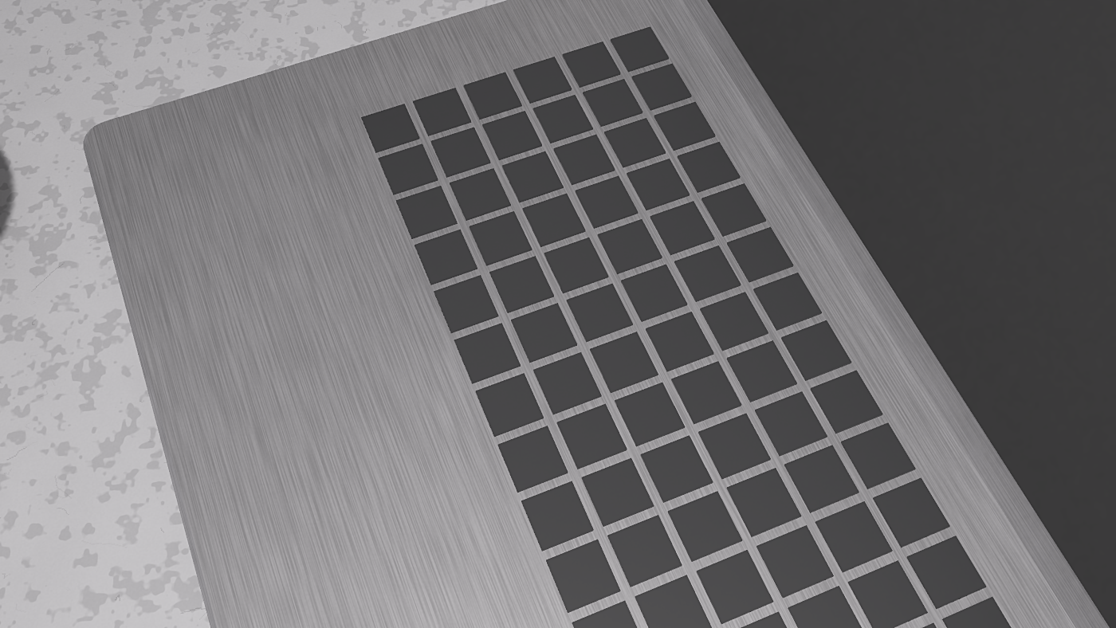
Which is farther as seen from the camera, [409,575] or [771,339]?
[771,339]

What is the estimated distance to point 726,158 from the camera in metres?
0.395

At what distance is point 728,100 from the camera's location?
0.408 m

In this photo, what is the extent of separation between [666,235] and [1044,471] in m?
0.135

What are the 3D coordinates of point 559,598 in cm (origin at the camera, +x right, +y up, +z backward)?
(0.1, -7.9, -32.2)

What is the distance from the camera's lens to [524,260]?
375mm

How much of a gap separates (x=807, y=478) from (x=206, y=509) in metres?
0.175

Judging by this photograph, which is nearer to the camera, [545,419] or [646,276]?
[545,419]

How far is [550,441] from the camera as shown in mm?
344

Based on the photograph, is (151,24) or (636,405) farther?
(151,24)

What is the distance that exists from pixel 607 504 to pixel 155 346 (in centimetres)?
14.9

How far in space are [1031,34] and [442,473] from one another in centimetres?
20.6

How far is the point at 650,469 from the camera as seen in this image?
0.339 meters

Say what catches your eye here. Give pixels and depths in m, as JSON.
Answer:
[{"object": "laptop", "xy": [641, 318], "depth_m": 0.364}]

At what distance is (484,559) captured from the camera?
32.7 cm

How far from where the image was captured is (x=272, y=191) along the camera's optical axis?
38.9cm

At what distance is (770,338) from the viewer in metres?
0.362

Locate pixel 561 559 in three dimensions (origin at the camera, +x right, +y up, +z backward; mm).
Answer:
(1, -69, -326)
